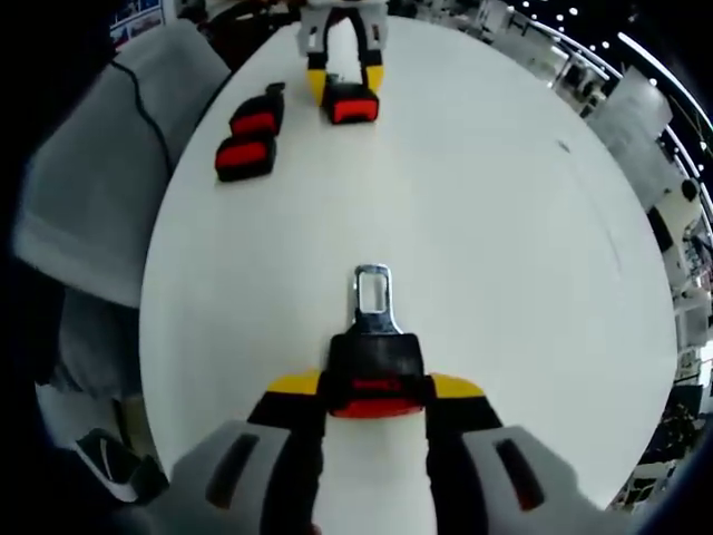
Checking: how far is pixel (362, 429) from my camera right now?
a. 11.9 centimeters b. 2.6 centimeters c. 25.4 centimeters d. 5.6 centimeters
a.
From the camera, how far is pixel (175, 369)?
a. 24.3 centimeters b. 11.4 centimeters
b.
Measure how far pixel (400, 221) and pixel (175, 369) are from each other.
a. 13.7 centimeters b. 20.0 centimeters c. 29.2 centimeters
b.
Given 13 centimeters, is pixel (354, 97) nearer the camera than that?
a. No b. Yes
a.
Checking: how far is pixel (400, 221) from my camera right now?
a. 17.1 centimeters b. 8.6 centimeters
a.
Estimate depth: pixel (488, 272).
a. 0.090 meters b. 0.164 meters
b.
